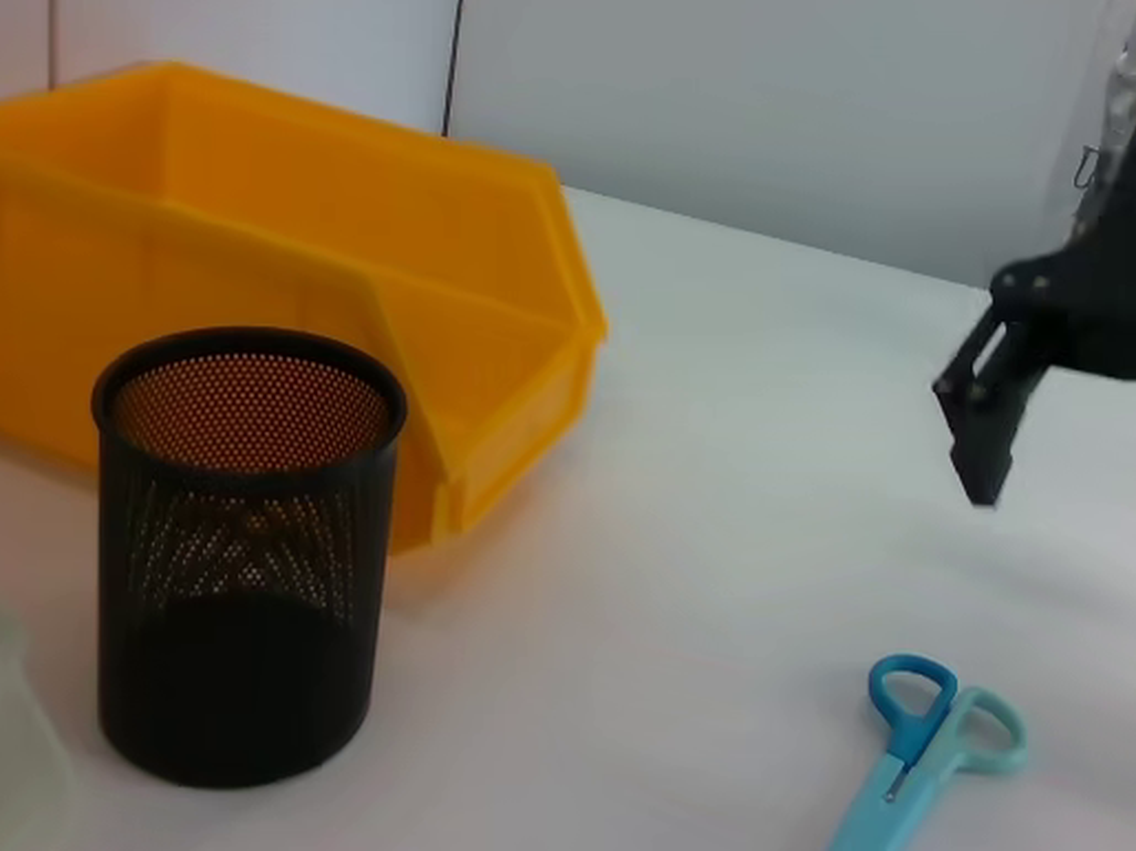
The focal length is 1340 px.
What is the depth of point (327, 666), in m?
0.372
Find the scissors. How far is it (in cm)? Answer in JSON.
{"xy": [925, 744], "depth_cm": 42.4}
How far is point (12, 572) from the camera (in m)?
0.442
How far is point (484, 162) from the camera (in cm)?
52.6
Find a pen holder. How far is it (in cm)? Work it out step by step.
Position in the image: (245, 587)
Edges: (249, 329), (249, 785)
Size in pixels = 785 - 329 = 456 px
Real size ≈ 12.8 cm
Depth = focal length * real size / size in pixels = 1340 * 12.8 / 456 = 37.6 cm
